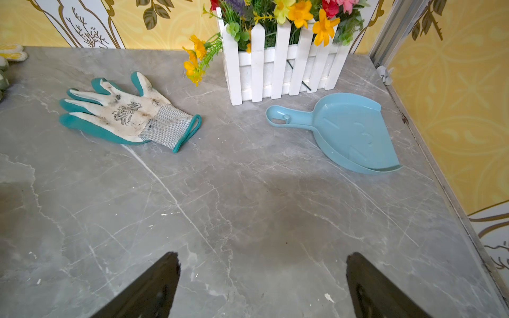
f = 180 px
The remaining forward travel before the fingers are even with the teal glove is 22 cm.
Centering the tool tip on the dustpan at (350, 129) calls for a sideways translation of 15 cm right.
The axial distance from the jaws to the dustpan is 23 cm.
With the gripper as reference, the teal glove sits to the left.
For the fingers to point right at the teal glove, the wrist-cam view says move up.
